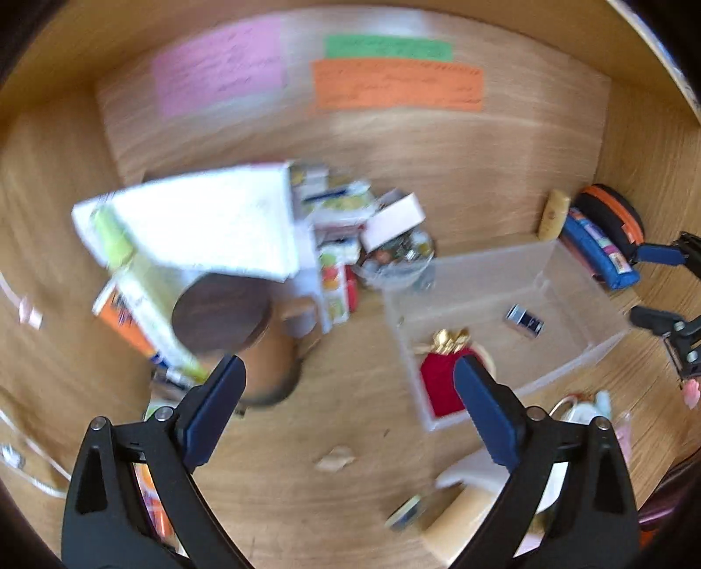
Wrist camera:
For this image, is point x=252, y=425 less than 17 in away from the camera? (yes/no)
Yes.
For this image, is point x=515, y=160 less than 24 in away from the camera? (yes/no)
Yes.
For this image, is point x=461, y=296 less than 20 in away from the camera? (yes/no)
Yes.
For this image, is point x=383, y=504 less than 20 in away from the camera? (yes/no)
Yes.
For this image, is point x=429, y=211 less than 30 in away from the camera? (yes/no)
Yes.
